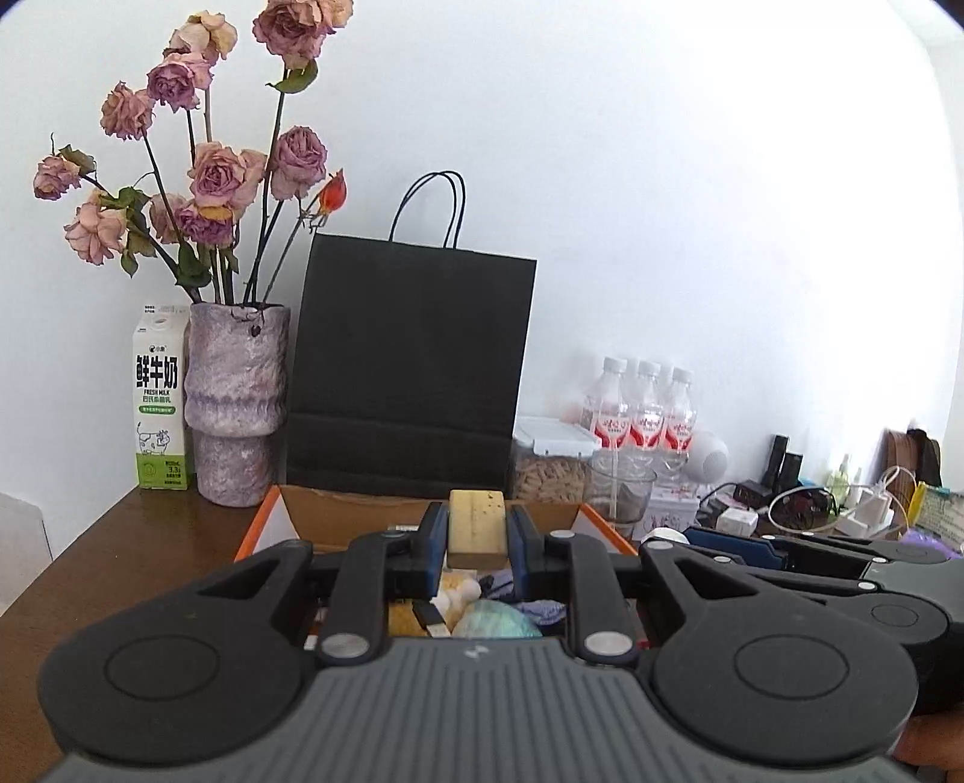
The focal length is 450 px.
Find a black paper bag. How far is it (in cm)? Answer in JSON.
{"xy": [410, 346], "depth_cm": 47.8}
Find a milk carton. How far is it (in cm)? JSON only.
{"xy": [162, 330], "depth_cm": 43.4}
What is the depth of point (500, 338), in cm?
48.1
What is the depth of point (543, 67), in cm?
52.2
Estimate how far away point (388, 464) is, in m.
0.496
